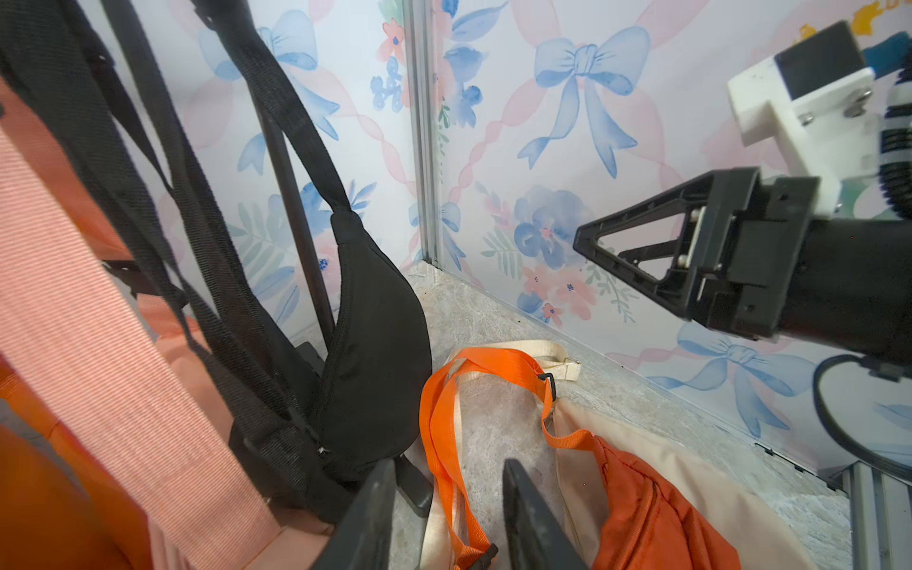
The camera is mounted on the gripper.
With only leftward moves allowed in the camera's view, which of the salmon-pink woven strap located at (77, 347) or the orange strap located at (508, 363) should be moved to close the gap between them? the orange strap
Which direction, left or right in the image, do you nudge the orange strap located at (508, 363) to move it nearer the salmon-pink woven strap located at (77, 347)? left
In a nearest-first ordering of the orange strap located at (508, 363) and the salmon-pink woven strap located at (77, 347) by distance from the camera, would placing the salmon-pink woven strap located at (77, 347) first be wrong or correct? correct
